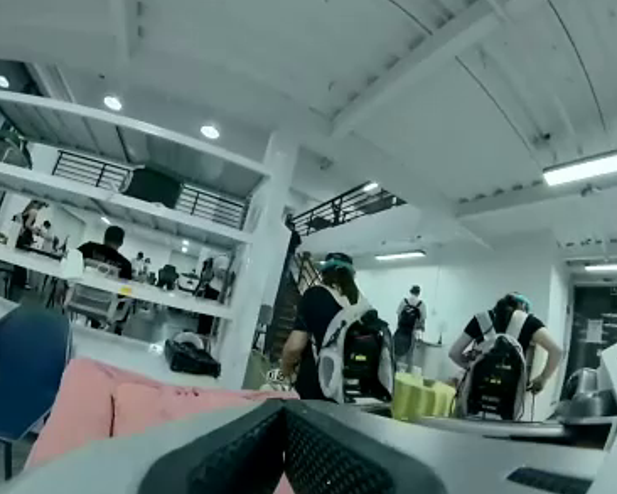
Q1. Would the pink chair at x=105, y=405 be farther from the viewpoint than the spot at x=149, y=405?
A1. No.

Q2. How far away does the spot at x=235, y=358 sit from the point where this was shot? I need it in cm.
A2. ~156.5 cm.

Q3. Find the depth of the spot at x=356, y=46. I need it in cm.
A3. ~152.3 cm.

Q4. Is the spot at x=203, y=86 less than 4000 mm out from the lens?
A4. Yes.

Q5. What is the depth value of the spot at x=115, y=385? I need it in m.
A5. ~0.447 m.

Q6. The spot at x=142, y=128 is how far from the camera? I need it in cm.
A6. ~110.9 cm.

